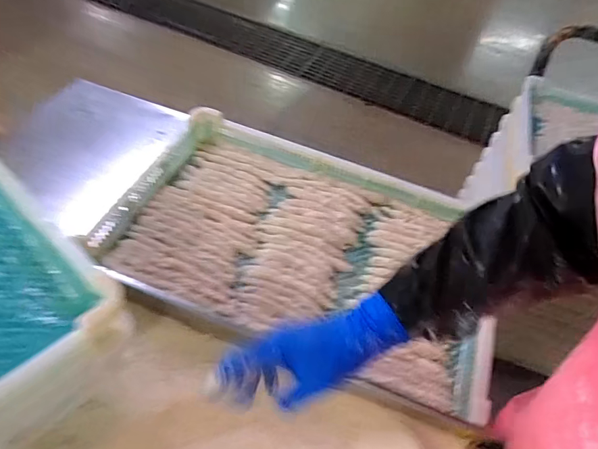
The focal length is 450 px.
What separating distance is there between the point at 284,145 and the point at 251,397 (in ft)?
1.588

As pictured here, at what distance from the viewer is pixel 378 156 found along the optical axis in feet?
7.782

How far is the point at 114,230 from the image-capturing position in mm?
667

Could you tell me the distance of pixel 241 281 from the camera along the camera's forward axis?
647 millimetres

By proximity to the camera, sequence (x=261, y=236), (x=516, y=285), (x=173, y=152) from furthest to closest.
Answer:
(x=173, y=152) → (x=261, y=236) → (x=516, y=285)

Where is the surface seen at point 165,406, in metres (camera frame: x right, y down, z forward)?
(-0.154, 0.211, 0.517)

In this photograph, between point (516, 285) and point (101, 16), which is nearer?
point (516, 285)

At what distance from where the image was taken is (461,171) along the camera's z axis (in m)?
2.230

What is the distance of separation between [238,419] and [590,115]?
105.1cm

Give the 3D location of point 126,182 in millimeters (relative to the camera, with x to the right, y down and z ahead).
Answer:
(-294, -72, 759)

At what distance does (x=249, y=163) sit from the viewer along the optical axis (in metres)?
0.798

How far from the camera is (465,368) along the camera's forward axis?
1.911 feet

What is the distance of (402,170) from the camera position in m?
2.349

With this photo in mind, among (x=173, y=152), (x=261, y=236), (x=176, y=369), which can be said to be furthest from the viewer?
(x=173, y=152)

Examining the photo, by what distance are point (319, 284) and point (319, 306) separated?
3.5 centimetres

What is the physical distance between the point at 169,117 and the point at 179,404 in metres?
0.576

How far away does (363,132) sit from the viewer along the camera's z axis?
2.386 m

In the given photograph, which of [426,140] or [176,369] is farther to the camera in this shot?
[426,140]

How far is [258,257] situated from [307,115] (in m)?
1.910

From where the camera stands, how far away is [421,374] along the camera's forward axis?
584mm

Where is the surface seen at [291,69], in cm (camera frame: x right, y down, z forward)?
(-4.2, -88.0, 253.1)

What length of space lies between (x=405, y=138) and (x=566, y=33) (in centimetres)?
116.4

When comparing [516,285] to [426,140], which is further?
[426,140]
